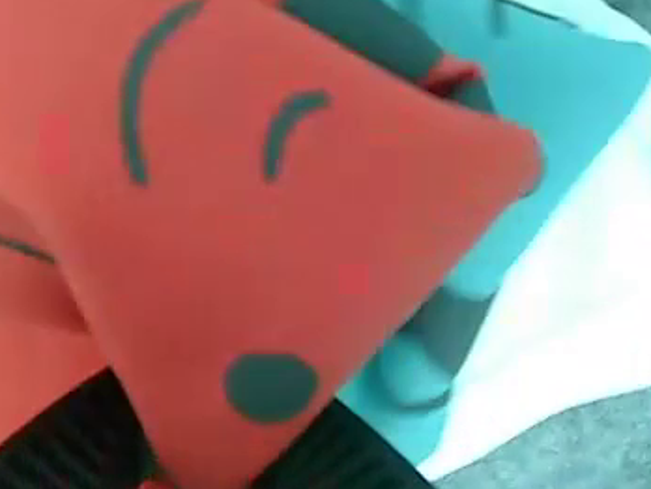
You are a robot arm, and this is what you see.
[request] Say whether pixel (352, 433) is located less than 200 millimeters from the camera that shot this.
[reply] Yes.
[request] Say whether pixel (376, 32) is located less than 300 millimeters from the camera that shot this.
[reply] Yes.
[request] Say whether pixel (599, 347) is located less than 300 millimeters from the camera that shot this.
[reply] Yes.
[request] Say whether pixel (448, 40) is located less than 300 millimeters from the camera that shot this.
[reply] Yes.
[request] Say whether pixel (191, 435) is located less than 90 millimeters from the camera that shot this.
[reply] No.
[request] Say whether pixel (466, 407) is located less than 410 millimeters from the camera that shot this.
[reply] Yes.
